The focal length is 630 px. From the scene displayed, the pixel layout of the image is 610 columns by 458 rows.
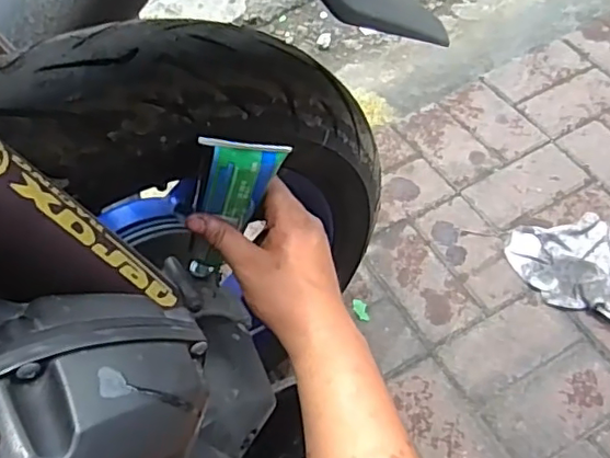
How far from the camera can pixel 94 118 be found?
414 millimetres

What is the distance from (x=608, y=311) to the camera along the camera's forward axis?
87.9 centimetres

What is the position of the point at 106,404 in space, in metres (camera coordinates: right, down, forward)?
(-0.100, 0.089, 0.317)

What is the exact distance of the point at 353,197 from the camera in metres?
0.636

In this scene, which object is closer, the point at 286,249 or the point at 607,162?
the point at 286,249

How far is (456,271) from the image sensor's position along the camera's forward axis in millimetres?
956

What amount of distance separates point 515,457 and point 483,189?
0.434 m

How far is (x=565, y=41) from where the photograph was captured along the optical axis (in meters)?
1.243

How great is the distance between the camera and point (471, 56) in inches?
48.88

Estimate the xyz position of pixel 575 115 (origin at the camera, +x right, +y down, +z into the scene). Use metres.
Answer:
(0.487, -0.204, 1.120)

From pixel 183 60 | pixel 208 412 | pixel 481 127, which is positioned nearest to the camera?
pixel 183 60

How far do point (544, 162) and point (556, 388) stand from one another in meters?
0.401

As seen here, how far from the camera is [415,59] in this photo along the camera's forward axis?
127.0 centimetres

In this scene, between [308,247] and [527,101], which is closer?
[308,247]

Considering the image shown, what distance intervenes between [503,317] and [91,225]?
686 millimetres

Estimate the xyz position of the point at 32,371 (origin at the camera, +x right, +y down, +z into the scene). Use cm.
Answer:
(-13.6, 7.1, 31.5)

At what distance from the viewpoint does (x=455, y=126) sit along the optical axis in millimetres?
1126

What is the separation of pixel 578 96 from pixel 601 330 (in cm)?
47.4

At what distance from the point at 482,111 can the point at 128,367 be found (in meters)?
0.952

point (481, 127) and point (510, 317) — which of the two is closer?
point (510, 317)

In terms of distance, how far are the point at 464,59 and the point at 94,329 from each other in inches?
42.16

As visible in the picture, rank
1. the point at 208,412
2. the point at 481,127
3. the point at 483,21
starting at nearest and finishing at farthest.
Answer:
the point at 208,412 < the point at 481,127 < the point at 483,21

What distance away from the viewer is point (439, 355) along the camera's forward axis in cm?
87.8
